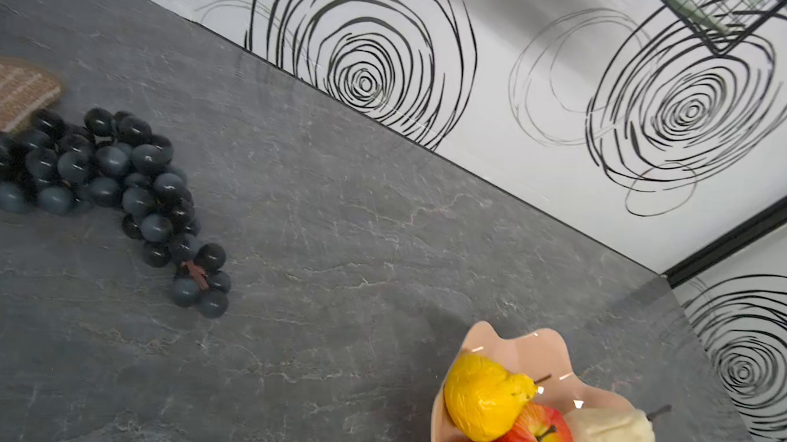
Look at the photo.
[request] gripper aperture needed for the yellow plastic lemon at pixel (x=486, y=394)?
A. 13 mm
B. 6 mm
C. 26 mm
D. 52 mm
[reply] D. 52 mm
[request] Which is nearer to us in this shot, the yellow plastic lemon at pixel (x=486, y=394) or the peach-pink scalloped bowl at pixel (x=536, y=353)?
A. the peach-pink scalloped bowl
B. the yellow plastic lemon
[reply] B. the yellow plastic lemon
